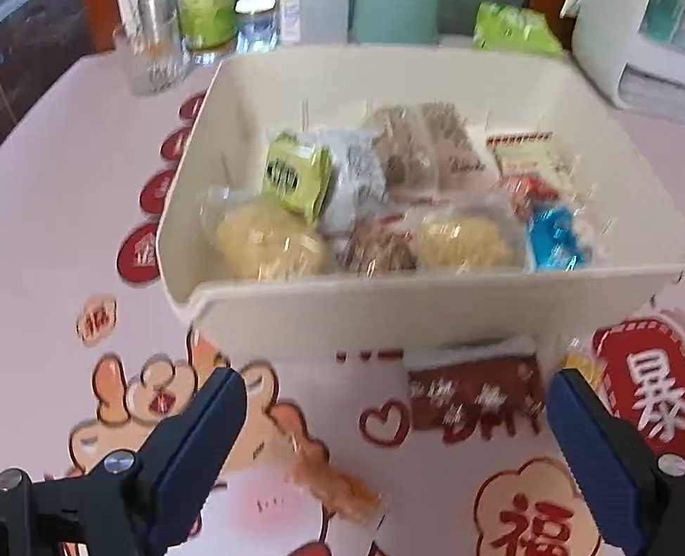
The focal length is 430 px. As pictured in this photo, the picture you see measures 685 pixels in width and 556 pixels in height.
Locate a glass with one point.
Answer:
(150, 57)

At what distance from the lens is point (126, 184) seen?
0.365 meters

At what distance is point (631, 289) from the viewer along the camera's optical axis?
21.7 centimetres

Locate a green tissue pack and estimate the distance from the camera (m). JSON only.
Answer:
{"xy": [517, 29], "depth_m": 0.422}

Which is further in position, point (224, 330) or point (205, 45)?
point (205, 45)

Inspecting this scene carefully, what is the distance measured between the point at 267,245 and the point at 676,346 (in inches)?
12.19

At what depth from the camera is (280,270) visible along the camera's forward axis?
244 mm

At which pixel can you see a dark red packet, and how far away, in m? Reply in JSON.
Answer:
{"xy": [475, 391], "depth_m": 0.236}

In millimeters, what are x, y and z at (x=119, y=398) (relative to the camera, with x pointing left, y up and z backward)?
(147, -79, -249)

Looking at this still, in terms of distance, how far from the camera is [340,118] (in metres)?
0.387

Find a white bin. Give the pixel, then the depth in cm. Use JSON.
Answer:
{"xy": [423, 316], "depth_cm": 22.6}

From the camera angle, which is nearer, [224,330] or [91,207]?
[224,330]

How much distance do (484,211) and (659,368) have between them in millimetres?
181

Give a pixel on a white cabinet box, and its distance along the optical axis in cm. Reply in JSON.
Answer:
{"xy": [674, 15], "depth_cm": 33.2}

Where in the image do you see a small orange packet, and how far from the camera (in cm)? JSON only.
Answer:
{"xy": [335, 481], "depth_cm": 20.7}

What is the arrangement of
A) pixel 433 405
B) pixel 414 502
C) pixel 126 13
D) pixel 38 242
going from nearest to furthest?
pixel 414 502 < pixel 433 405 < pixel 38 242 < pixel 126 13

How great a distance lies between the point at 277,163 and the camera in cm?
28.0

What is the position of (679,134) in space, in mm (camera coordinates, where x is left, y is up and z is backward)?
(-451, 193, -431)

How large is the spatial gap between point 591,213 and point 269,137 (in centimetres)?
29.8

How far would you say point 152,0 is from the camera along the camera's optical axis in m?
0.432

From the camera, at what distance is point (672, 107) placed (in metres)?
0.435

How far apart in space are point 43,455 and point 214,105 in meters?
0.279

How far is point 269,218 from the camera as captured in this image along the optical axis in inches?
10.10
